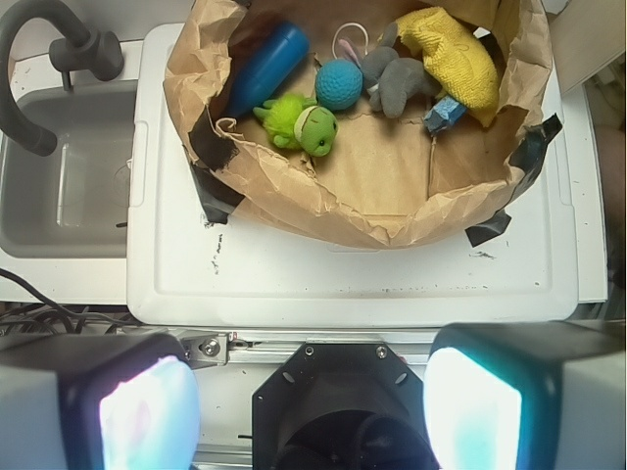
Operator: How far from the camera would you say the brown paper nest @ (362, 195) is? Answer in a sentence.
Robot: In camera coordinates, the brown paper nest @ (362, 195) has a depth of 28.6 centimeters.
Operator: What depth would a depth sensor at the camera report for the white tray @ (342, 280)? Answer in a sentence.
Robot: Relative to the camera, the white tray @ (342, 280) sits at a depth of 28.4 centimeters.
Operator: Along the viewing direction, how far away is the spot at (352, 274)? Answer in a sentence.
Robot: Measured from the camera, the spot at (352, 274) is 28.4 centimeters away.
Operator: Please report the distance between the lens and the sink @ (59, 195). Answer in a sentence.
Robot: Along the camera's viewing axis, the sink @ (59, 195) is 31.9 centimeters out.
Operator: the depth at the spot at (597, 112)? Answer in a sentence.
Robot: The scene depth at the spot at (597, 112) is 30.0 centimeters.
Operator: how far is it the sink @ (59, 195) to the white tray @ (342, 280)
Answer in a sentence.
Robot: Taking depth into account, the sink @ (59, 195) and the white tray @ (342, 280) are 29.9 centimeters apart.
Operator: How far is the spot at (471, 314) beyond the spot at (224, 64) as seen from the camera? Answer in a sentence.
Robot: The depth offset of the spot at (471, 314) relative to the spot at (224, 64) is 7.6 centimeters.
